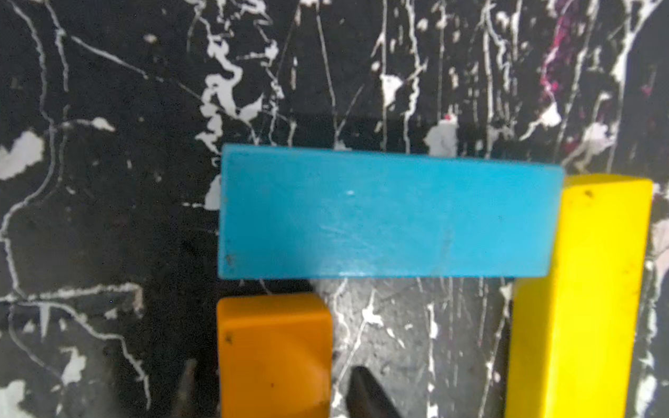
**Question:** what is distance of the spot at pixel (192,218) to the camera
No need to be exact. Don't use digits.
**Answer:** Nine centimetres

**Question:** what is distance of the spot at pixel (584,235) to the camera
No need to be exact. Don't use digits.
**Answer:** Eleven centimetres

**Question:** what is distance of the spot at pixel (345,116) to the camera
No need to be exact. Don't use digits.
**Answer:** Ten centimetres

